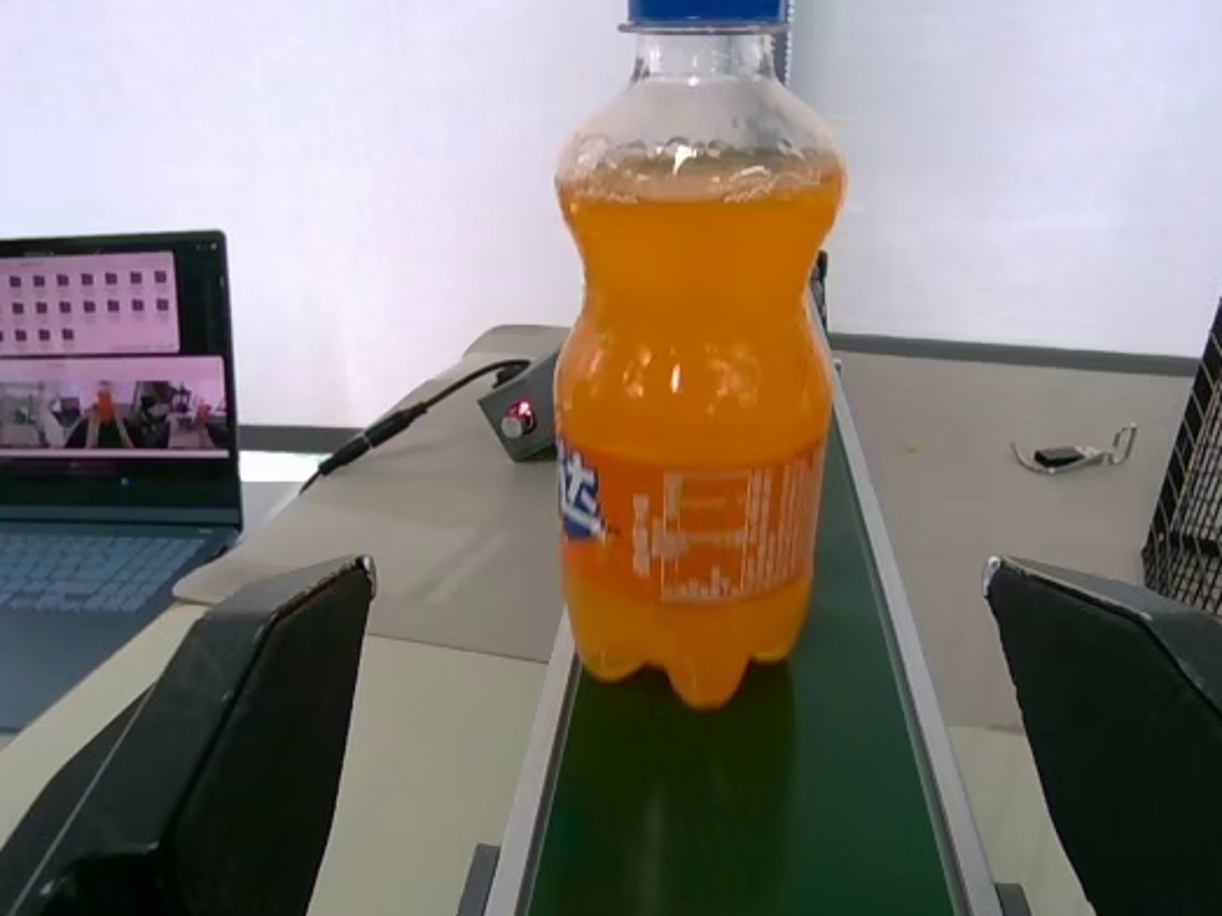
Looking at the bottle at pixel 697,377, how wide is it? 2.3 in
